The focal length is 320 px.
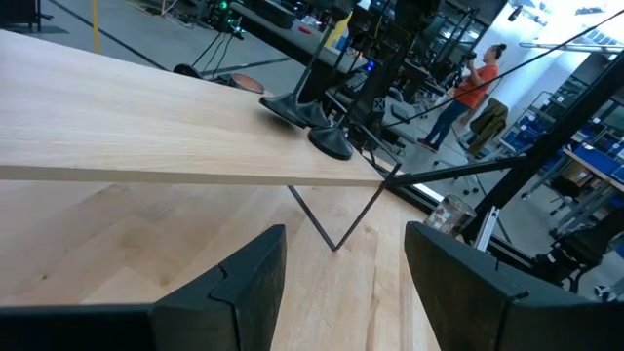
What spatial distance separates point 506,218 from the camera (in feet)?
12.129

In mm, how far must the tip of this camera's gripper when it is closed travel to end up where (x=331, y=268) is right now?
372

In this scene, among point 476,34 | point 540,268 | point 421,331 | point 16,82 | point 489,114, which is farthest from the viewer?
point 476,34

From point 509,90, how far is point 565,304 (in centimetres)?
503.9

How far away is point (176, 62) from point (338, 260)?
3.112 meters

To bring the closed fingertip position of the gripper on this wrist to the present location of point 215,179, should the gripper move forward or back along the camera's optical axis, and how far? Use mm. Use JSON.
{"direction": "forward", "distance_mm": 160}

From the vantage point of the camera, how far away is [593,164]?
159.54 inches

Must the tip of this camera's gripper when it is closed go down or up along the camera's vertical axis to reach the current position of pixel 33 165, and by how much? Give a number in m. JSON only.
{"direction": "up", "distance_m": 0.027}

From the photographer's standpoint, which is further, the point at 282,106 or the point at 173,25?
the point at 173,25

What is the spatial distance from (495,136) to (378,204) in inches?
142.00

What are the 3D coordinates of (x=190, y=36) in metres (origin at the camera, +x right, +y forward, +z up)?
(-1.490, 3.778, 1.715)

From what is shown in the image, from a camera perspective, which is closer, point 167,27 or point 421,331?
point 421,331

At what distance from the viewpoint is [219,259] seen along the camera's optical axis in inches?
15.06

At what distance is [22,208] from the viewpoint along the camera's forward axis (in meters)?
0.318

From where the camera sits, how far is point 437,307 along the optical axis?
0.084 meters

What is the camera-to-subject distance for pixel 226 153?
0.984ft

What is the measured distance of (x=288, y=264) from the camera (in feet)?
1.409

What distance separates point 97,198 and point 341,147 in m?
0.304

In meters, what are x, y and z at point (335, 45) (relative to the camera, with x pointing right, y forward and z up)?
(0.082, 1.195, 0.507)

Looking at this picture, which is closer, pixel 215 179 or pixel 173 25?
pixel 215 179

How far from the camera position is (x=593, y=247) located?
0.730 m

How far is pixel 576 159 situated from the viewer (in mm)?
4289

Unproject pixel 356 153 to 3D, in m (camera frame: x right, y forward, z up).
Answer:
(0.061, 0.461, 0.037)

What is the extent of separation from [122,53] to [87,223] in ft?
9.423

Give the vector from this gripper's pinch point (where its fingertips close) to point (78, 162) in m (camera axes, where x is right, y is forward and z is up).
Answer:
(-0.166, 0.096, 0.030)

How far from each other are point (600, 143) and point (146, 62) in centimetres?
542.5

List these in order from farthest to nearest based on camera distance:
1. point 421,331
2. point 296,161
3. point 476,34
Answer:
point 476,34, point 421,331, point 296,161
